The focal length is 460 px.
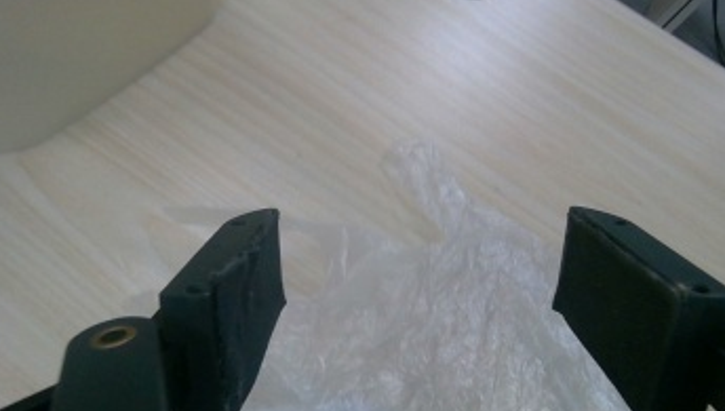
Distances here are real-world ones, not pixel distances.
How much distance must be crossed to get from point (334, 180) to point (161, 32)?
0.103 meters

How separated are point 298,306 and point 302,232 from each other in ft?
0.106

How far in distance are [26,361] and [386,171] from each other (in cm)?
15.8

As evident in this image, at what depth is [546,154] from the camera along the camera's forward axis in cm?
25.4

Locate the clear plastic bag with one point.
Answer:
(460, 340)

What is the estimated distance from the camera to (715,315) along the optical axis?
0.210 ft

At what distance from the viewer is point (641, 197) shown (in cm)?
25.6

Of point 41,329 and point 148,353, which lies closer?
point 148,353

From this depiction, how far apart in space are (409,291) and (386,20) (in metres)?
0.167

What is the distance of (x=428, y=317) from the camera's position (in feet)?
0.642

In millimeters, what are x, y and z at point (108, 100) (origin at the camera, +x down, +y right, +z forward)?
(-47, -114, 208)

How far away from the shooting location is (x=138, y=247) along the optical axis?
0.598 feet

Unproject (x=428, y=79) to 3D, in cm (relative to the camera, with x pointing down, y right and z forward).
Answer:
(-7.2, 3.8, 25.9)

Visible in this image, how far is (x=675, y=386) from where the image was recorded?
0.069m

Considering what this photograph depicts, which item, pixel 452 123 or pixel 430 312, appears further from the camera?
pixel 452 123

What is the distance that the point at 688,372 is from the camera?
0.221 ft

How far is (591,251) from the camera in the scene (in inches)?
3.41

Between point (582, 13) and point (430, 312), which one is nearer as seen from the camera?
point (430, 312)
